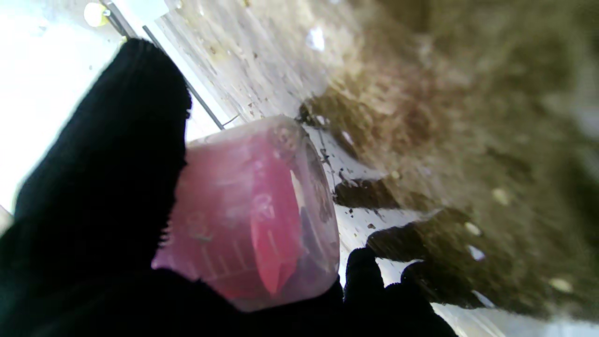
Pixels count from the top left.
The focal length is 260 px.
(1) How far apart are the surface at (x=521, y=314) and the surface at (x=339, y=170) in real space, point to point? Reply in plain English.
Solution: Estimated: 7.2 centimetres.
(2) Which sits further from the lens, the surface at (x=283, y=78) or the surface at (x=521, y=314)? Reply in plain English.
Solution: The more distant is the surface at (x=283, y=78).
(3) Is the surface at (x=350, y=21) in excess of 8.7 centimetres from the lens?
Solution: nope
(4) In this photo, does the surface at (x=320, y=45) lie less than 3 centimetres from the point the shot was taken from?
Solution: nope
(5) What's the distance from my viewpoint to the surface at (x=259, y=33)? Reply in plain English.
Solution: I'd say 8.6 centimetres.
